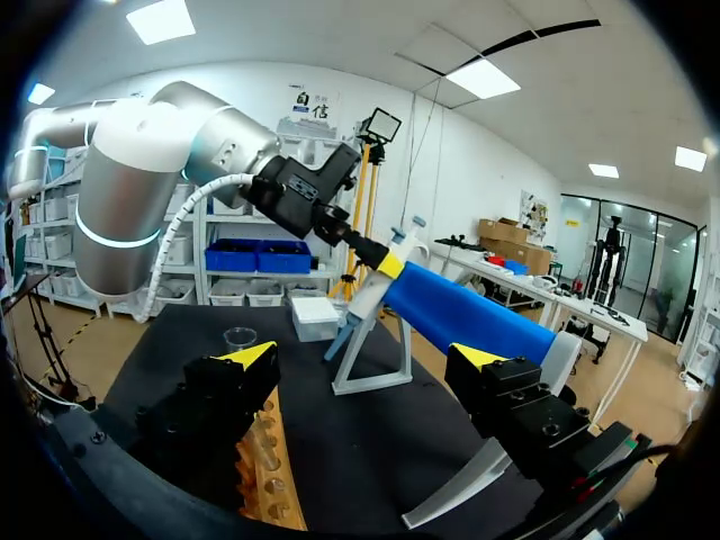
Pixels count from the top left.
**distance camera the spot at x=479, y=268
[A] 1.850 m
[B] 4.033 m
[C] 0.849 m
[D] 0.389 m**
A

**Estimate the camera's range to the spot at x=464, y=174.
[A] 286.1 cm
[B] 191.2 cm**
A

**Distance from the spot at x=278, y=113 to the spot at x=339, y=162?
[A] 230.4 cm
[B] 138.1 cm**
A

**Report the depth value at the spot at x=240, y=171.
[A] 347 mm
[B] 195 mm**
B

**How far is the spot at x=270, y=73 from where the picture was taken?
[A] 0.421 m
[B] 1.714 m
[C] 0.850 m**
B

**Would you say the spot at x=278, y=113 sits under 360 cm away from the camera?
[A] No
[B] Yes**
B

